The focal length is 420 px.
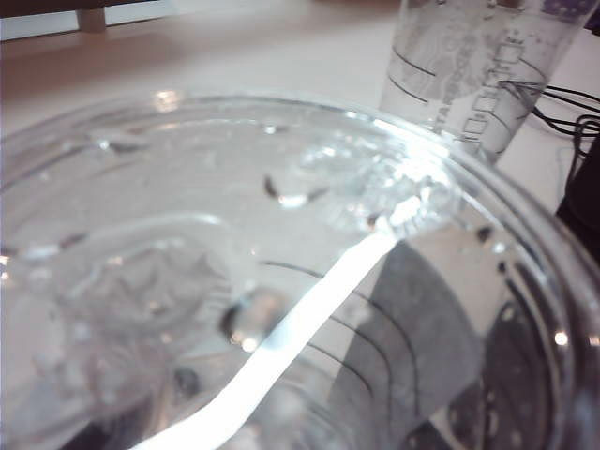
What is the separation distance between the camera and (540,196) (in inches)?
11.69

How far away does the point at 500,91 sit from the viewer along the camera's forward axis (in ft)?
0.646

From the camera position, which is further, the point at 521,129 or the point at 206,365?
the point at 521,129

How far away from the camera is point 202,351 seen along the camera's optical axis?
17.2 centimetres

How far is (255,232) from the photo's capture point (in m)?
0.229

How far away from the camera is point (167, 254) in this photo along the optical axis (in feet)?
0.672

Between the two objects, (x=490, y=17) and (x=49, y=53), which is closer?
(x=490, y=17)

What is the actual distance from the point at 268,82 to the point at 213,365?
275mm

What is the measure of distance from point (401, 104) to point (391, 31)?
0.406 m

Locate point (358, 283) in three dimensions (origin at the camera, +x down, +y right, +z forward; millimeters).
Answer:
(28, 25, 206)

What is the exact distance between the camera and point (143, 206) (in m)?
0.231

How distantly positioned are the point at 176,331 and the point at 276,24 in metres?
0.437

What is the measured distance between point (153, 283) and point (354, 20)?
0.518m

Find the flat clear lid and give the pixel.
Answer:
[235, 235]

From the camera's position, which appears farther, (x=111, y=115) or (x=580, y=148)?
(x=580, y=148)

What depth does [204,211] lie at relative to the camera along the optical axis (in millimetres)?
237

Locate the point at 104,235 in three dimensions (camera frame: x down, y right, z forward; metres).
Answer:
(0.005, -0.099, 0.208)

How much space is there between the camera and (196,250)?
0.691ft
